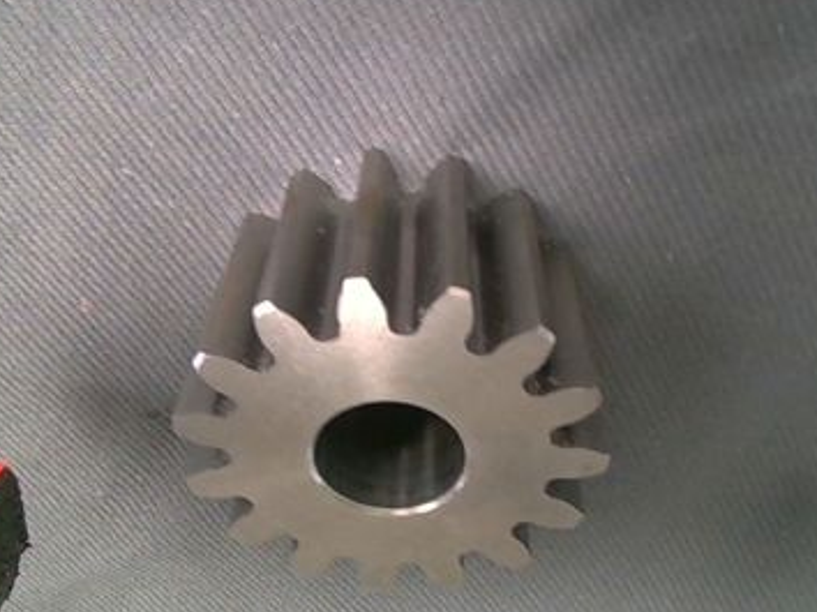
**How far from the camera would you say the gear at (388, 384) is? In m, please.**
0.079 meters.

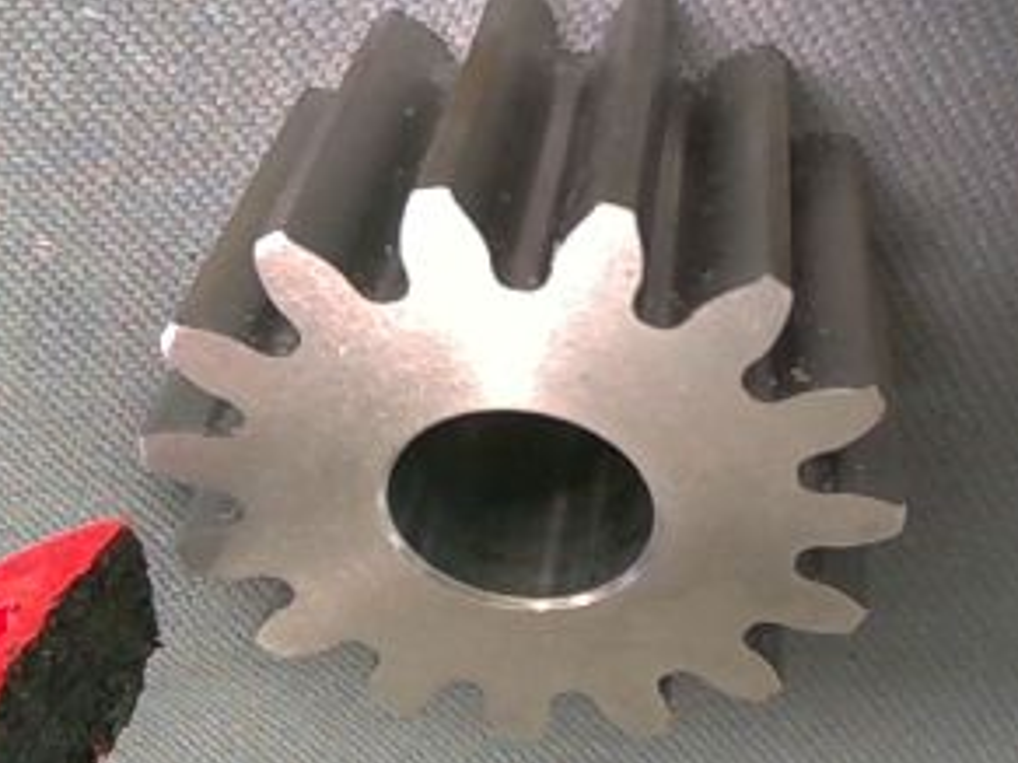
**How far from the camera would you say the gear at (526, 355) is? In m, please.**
0.067 meters.

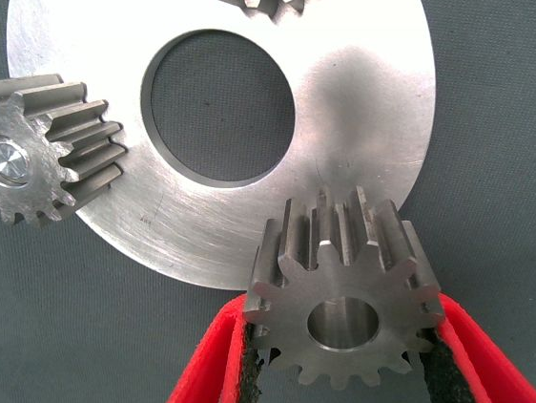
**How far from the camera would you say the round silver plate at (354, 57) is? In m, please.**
0.108 meters.

